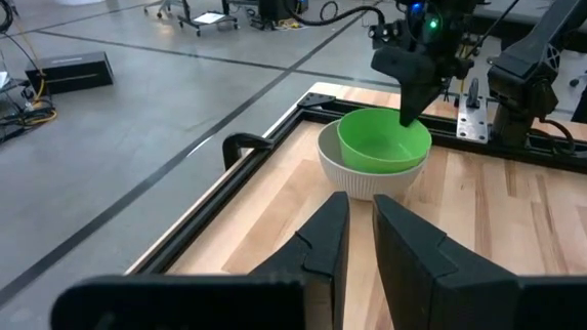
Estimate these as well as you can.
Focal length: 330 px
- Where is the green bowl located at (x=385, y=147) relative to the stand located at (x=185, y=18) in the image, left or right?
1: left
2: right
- 2
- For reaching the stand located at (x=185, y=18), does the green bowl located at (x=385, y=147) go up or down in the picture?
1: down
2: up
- 2
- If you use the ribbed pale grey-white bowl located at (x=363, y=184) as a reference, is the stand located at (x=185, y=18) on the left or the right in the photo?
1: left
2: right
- 1
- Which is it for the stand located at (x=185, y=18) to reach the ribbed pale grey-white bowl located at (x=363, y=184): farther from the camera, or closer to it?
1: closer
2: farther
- 1
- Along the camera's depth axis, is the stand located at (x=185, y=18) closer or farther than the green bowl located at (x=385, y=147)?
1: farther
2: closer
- 1
